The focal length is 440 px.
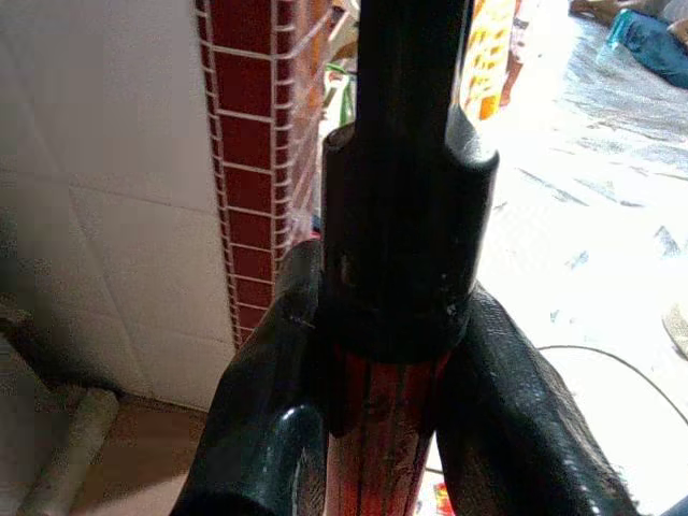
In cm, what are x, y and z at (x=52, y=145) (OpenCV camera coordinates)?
(-29.5, -11.2, 43.9)

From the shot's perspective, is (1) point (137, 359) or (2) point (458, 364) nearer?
(2) point (458, 364)

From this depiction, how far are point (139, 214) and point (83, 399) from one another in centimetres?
45.5

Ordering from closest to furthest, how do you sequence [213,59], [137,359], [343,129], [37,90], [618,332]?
1. [343,129]
2. [213,59]
3. [37,90]
4. [137,359]
5. [618,332]

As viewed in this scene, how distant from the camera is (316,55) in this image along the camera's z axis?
412mm

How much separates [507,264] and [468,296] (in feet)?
3.856

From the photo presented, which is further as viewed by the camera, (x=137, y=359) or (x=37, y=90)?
(x=137, y=359)

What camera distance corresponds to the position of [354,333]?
6.4 cm

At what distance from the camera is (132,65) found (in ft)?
1.182

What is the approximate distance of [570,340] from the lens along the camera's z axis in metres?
1.014

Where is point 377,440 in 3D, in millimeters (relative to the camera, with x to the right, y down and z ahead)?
(6, 32, 76)

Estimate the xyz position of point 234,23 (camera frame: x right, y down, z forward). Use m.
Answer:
(-0.080, -0.169, 0.314)

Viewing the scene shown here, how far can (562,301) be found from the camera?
1.096 m

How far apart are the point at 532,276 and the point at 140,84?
3.409ft

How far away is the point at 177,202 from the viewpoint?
0.451 metres

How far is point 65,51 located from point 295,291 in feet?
1.348

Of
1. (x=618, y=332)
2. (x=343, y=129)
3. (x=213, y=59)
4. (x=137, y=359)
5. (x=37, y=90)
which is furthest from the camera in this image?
(x=618, y=332)

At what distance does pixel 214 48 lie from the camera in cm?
32.9

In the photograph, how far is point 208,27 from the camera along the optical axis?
0.320 metres

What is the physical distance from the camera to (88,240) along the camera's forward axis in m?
0.526

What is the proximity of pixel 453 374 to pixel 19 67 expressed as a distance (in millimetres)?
477

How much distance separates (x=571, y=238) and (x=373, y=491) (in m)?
1.358
